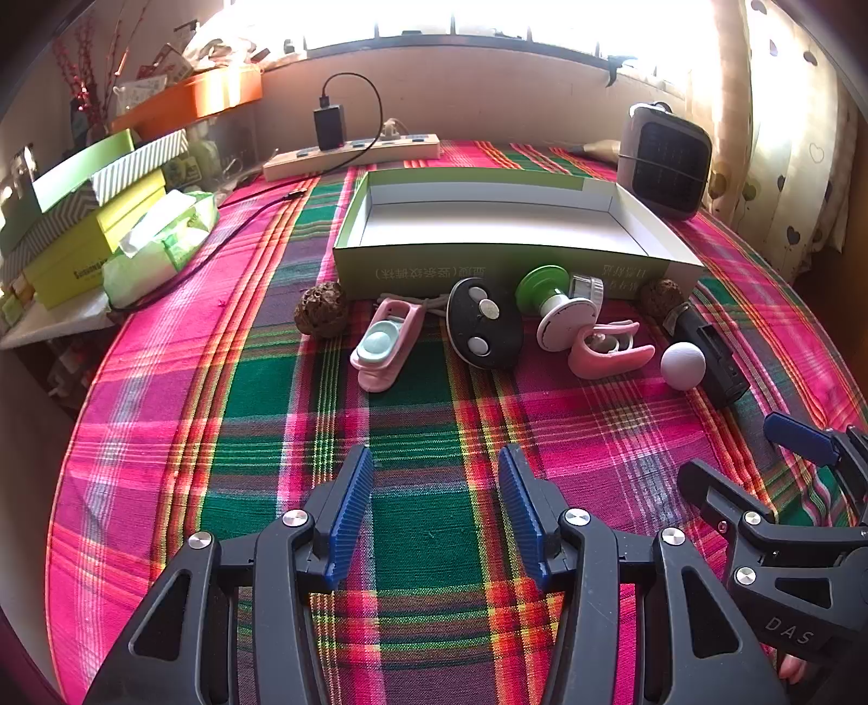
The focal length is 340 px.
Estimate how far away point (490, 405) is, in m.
0.142
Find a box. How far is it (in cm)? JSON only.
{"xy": [417, 231], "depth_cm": 23.9}
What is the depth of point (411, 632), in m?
0.085
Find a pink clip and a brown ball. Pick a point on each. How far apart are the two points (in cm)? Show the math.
Pink clip: pixel (586, 363), depth ≈ 14.3 cm
Brown ball: pixel (324, 307), depth ≈ 15.1 cm
Offset in the image plane ≈ 12.5 cm
Depth offset = 15.1 - 14.3 = 0.8 cm
Total distance = √(offset in the image plane² + depth offset²) = √(12.5² + 0.8²) = 12.5 cm
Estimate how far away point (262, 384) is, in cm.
15.1
